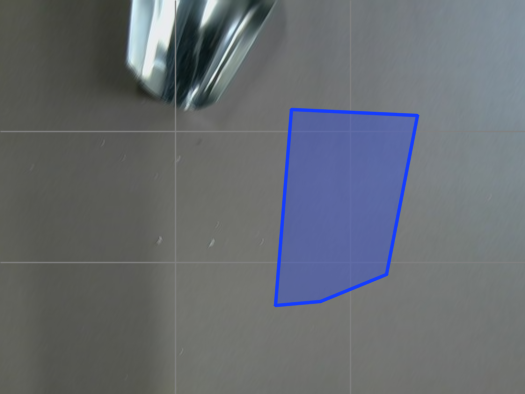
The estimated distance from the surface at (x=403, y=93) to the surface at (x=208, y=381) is 26.8 cm.
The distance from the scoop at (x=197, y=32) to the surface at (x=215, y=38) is 1.4 cm.
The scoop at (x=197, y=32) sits 28.8 cm from the camera.
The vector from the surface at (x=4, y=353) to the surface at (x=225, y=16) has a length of 29.4 cm.
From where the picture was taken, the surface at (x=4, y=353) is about 31.7 cm away.
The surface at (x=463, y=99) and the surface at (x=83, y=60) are 28.7 cm apart.
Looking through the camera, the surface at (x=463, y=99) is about 32.6 cm away.
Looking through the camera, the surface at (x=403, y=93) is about 32.3 cm away.
